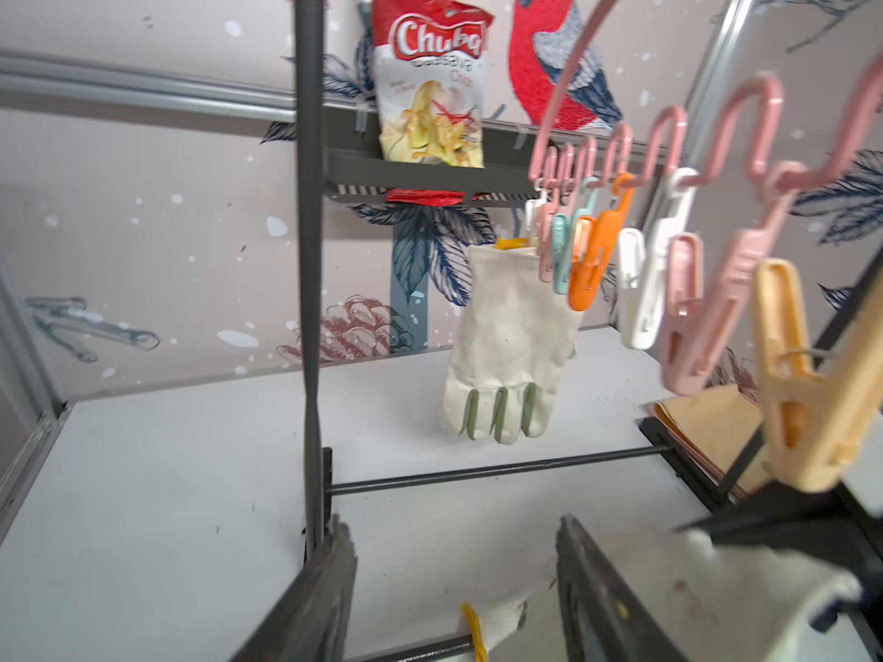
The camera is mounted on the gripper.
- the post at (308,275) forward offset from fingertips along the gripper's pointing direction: 17 cm.
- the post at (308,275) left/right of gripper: Left.
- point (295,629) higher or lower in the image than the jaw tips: Lower.
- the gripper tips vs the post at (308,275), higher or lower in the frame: Lower.
